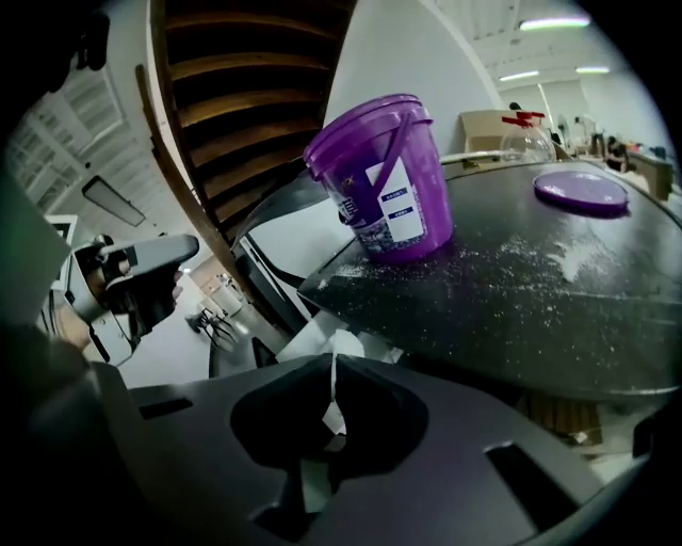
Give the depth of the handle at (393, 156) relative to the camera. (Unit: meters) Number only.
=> 0.116
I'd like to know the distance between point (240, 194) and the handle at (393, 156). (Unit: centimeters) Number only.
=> 156.7
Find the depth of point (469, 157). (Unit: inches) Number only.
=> 17.5
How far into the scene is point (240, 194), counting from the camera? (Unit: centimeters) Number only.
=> 122.2
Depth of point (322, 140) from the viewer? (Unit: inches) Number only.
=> 5.0
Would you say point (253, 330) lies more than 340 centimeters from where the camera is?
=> No.
